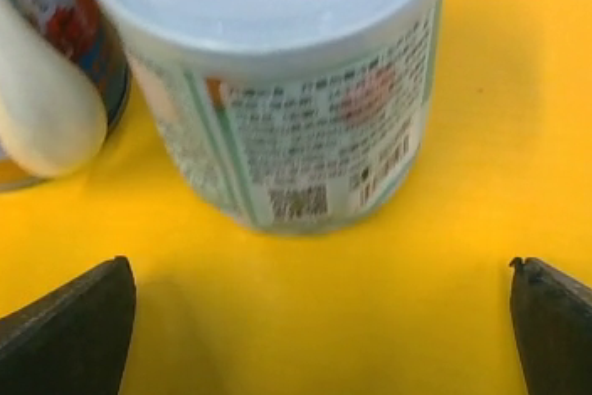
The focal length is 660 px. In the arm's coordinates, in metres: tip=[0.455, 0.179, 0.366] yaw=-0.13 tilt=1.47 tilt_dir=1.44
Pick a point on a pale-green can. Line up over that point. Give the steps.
Pale-green can: pixel (278, 19)
Where the gripper would land: (320, 291)
Offset right in the picture ≈ -0.004 m
Offset up in the picture ≈ 0.014 m
Picture right, in the arm's axes = (cos(yaw), sin(yaw)) = (cos(-0.13), sin(-0.13)) = (0.992, -0.130)
Picture up, in the arm's axes = (-sin(yaw), cos(yaw)) = (0.130, 0.992)
Move = offset right × picture right + offset up × picture up = -0.004 × (0.992, -0.130) + 0.014 × (0.130, 0.992) = (-0.002, 0.014) m
New position = tip + move = (0.455, 0.179) + (-0.002, 0.014) = (0.453, 0.193) m
Distance to move = √((-0.002)² + 0.014²) = 0.014 m
Lined up before the move (within 0.02 m)? 0.014 < 0.02, so yes
